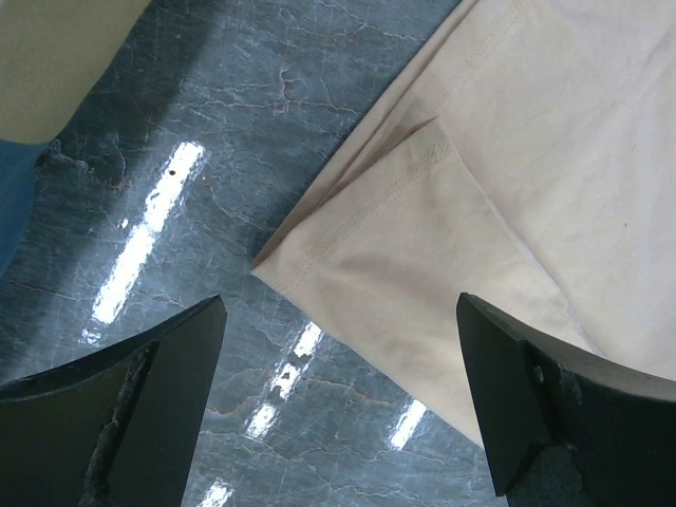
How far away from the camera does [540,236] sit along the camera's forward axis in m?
0.259

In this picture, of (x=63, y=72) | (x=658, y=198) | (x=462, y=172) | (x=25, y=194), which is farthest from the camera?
(x=658, y=198)

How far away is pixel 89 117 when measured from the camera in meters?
0.192

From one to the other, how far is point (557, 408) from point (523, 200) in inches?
7.65

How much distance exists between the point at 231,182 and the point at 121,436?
151 mm

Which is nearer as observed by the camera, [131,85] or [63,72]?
[63,72]

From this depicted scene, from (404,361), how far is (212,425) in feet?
0.391

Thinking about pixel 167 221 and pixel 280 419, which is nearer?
pixel 167 221

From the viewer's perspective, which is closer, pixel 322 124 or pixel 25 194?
pixel 25 194

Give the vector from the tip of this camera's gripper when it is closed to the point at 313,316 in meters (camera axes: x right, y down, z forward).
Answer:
(-0.015, 0.015, 0.076)

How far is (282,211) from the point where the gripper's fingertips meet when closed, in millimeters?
89

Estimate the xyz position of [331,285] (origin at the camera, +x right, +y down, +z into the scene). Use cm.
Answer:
(-0.7, 1.6, 22.2)

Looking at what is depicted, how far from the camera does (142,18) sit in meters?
0.188

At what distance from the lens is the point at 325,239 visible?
0.220 metres

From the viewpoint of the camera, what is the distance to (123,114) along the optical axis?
0.638ft

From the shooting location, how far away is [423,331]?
0.254 meters

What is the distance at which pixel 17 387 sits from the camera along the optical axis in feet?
0.241

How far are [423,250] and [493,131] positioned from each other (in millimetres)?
80

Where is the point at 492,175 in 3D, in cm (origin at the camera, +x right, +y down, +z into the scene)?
(8.8, -4.7, 24.4)

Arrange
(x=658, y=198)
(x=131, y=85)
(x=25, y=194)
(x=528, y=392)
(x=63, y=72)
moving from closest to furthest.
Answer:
(x=528, y=392)
(x=63, y=72)
(x=25, y=194)
(x=131, y=85)
(x=658, y=198)

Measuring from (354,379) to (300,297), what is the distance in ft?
0.238

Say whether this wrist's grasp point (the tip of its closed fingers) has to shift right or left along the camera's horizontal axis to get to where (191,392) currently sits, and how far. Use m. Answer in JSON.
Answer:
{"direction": "left", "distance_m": 0.042}

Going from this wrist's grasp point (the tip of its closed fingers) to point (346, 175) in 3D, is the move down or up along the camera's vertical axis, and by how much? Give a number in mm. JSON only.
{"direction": "up", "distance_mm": 61}

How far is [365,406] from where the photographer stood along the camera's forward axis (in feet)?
0.852

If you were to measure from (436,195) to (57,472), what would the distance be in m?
0.209

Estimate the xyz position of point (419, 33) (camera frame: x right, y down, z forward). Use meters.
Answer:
(0.040, -0.117, 0.216)

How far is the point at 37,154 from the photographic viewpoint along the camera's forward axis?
13.6cm
